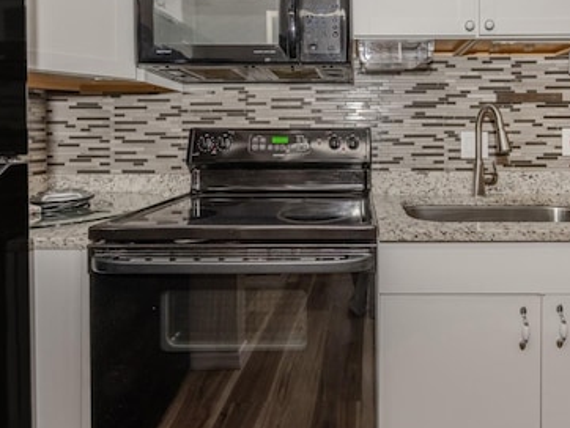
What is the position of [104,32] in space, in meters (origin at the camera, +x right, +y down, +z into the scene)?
(-0.55, -0.56, 1.79)

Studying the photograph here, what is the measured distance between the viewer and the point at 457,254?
1.51 meters

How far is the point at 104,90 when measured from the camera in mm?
2197

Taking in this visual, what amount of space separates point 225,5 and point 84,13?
1.37ft

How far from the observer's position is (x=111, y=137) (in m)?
2.25

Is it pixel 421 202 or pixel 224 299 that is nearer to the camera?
pixel 224 299

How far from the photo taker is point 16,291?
1.27m

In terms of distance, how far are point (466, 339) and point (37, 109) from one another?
170 cm

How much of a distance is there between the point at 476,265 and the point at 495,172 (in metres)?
0.68

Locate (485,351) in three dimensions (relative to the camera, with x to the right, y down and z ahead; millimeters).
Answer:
(533, 362, 1527)

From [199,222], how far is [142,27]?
27.4 inches

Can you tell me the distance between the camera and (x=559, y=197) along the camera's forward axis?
2032 millimetres

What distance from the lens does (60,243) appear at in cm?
156

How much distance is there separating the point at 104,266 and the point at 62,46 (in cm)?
68

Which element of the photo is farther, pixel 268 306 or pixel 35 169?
pixel 35 169

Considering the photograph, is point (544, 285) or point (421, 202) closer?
point (544, 285)

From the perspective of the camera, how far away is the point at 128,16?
72.3 inches

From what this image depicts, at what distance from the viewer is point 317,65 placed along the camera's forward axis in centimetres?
176

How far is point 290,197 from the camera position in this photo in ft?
6.67

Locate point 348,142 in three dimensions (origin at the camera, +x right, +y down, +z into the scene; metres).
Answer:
(0.23, -0.26, 2.04)

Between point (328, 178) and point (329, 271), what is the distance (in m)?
0.67
